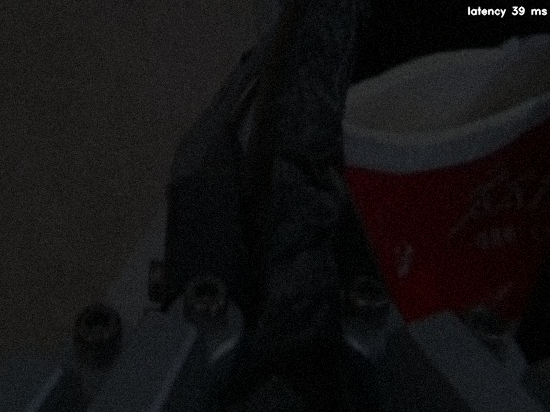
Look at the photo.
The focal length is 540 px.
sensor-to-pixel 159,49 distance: 1069 millimeters
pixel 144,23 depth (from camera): 1074 millimeters
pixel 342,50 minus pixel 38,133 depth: -611 millimeters
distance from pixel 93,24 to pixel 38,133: 275 millimeters
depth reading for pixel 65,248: 683 millimeters
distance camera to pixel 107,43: 950 millimeters
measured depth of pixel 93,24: 950 millimeters
